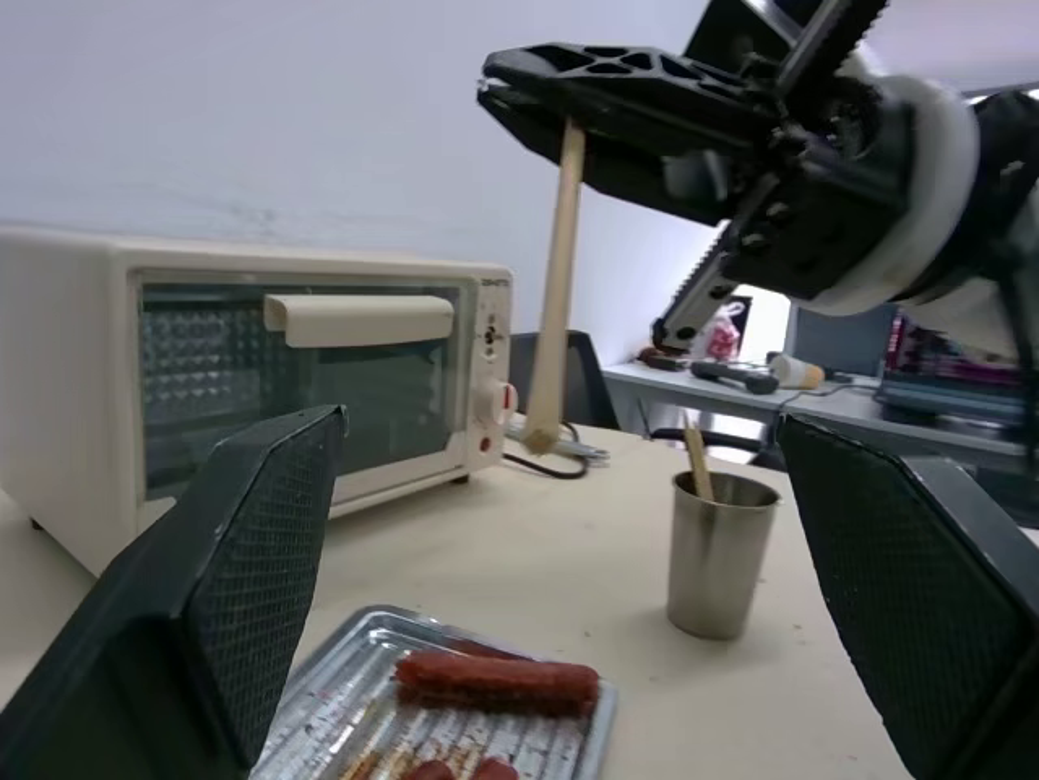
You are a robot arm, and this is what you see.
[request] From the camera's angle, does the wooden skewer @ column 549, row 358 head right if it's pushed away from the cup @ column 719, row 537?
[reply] no
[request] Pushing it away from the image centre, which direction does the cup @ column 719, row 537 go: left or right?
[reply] right
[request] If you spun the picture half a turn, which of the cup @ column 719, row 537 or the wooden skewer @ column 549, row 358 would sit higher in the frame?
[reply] the cup
